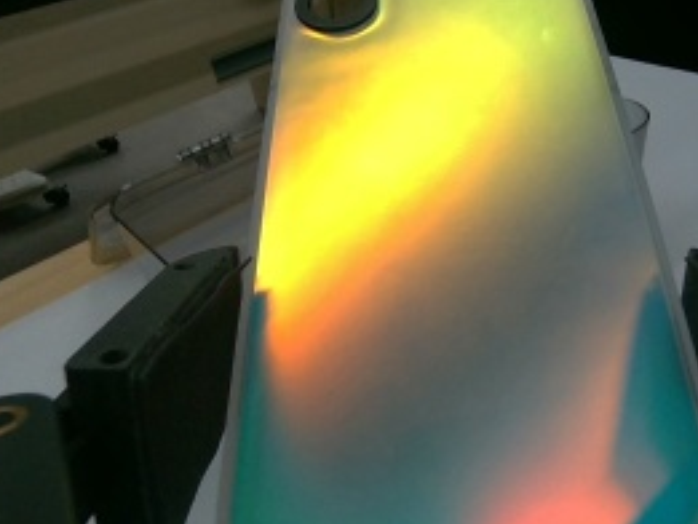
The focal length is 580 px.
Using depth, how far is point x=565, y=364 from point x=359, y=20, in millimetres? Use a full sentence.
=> The Euclidean distance from point x=565, y=364 to point x=359, y=20 measures 84 mm.
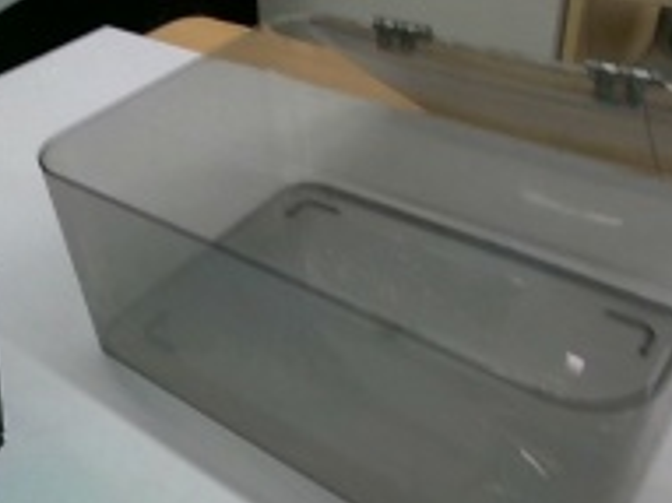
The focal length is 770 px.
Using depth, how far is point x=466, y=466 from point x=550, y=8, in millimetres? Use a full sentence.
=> The Euclidean distance from point x=466, y=466 to point x=550, y=8 measures 1402 mm.
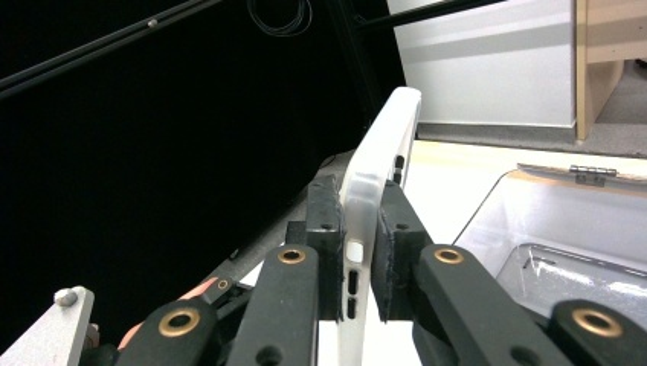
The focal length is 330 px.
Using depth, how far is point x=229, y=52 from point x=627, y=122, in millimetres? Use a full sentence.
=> The Euclidean distance from point x=229, y=52 to point x=627, y=122 measures 1531 mm.
